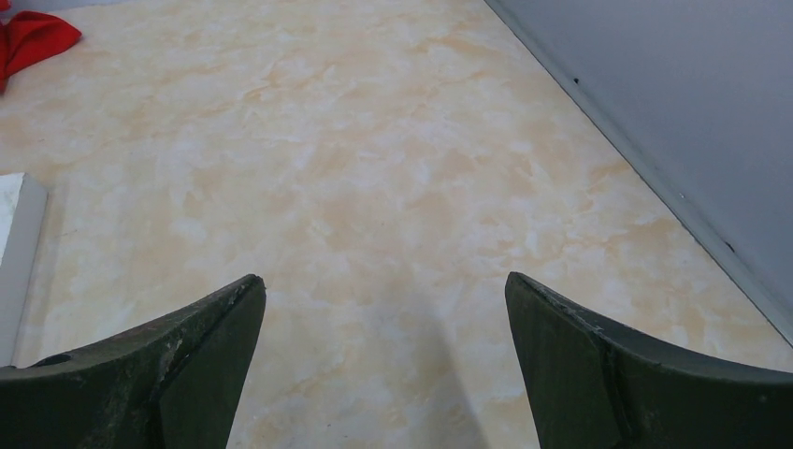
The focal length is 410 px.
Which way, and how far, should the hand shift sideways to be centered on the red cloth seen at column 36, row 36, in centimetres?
left by 29.0 cm
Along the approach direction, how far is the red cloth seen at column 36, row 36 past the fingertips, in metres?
0.251 m
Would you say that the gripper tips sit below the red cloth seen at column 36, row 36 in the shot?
yes
